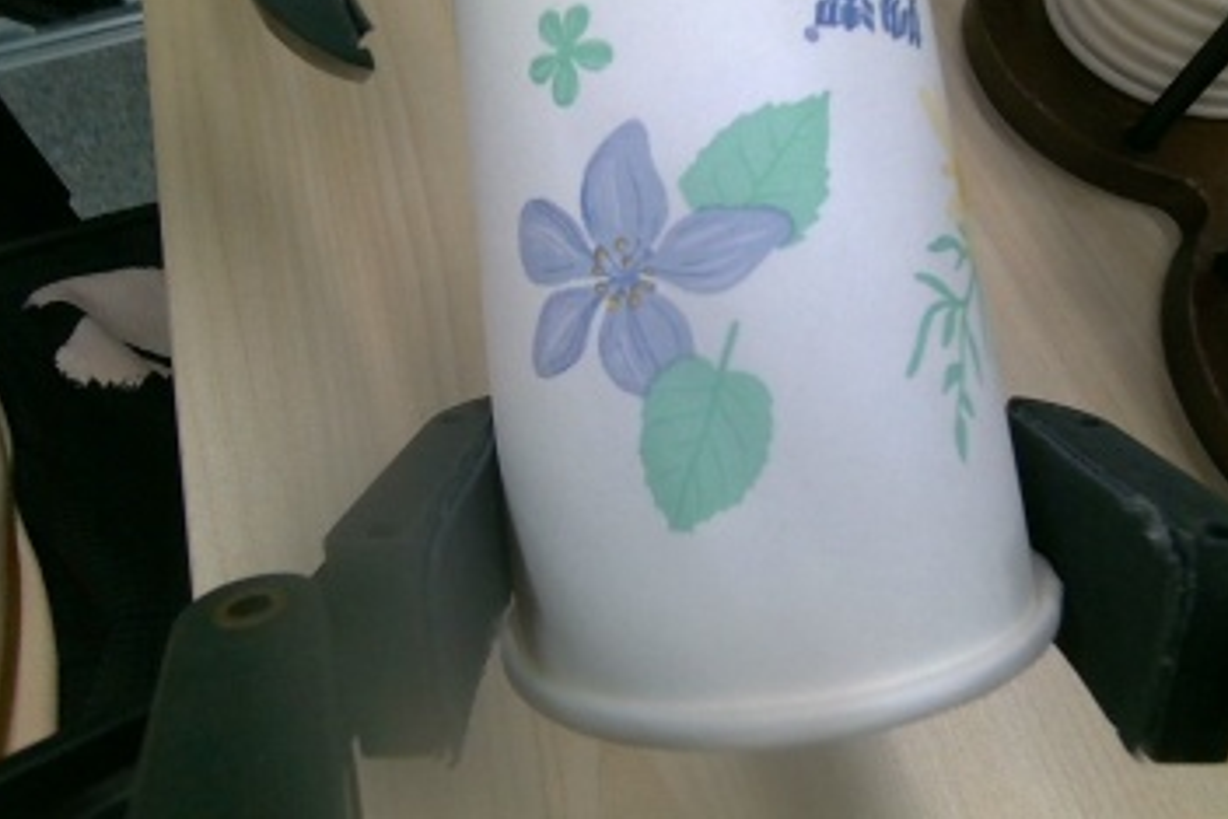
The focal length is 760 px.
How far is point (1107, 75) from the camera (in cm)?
18.5
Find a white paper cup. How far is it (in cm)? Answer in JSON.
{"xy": [788, 589], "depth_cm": 5.5}
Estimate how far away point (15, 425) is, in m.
0.220
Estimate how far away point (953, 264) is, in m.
0.063
